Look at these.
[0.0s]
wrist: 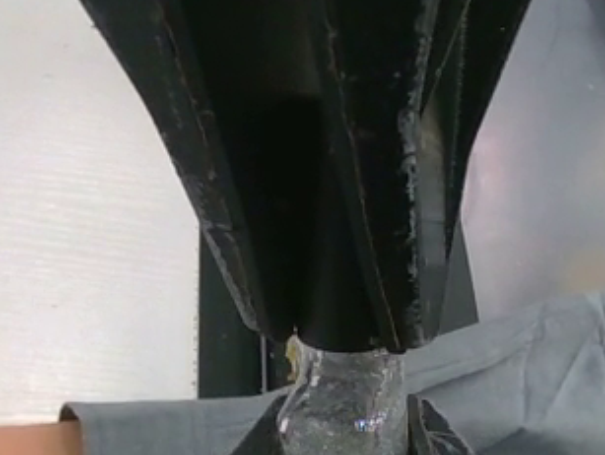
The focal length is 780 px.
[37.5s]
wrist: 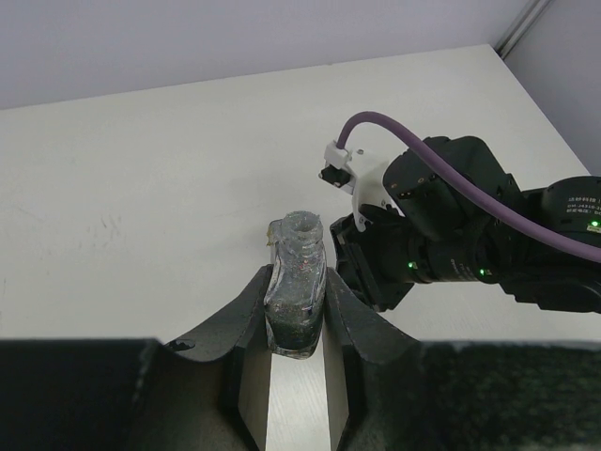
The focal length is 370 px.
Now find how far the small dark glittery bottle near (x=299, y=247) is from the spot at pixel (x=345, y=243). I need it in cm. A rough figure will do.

22 cm

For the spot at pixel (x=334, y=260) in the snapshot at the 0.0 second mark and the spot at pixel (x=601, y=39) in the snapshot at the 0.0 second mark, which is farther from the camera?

The spot at pixel (x=601, y=39) in the snapshot at the 0.0 second mark

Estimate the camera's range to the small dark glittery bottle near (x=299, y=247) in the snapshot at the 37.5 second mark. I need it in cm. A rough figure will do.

12 cm

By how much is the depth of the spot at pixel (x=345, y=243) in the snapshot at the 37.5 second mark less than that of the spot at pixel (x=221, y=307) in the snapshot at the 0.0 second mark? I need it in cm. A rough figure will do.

8 cm

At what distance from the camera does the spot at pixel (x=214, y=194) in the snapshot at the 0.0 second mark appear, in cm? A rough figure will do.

9 cm

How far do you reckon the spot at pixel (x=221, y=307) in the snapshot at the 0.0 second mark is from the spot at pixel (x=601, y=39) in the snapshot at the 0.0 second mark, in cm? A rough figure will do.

45 cm

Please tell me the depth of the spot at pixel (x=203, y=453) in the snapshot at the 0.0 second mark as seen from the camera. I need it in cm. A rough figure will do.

31 cm

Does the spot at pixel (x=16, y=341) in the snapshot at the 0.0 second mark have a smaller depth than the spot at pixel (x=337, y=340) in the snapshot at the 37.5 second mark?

No

